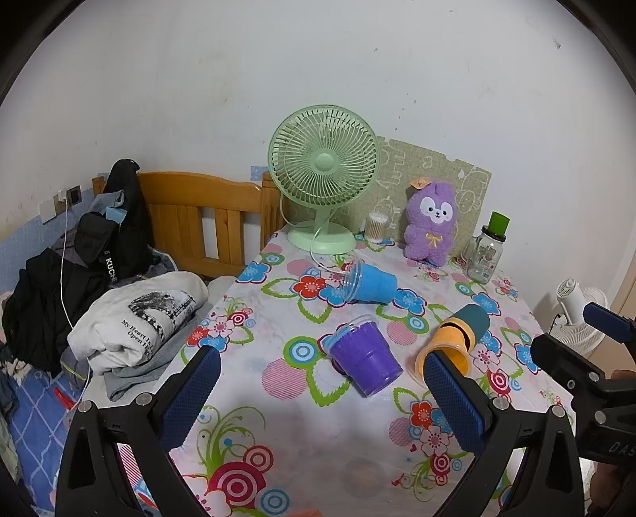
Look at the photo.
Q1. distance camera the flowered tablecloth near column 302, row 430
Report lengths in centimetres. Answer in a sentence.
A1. From where the picture was taken, the flowered tablecloth near column 302, row 430 is about 22.4 centimeters away.

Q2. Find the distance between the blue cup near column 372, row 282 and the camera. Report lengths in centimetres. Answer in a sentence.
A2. The z-distance from the camera to the blue cup near column 372, row 282 is 39.4 centimeters.

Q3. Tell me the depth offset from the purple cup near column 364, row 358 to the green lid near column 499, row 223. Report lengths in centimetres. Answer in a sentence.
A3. The offset in depth of the green lid near column 499, row 223 relative to the purple cup near column 364, row 358 is 21.5 centimeters.

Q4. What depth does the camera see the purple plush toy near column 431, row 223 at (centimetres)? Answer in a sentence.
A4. The camera sees the purple plush toy near column 431, row 223 at a depth of 54.8 centimeters.

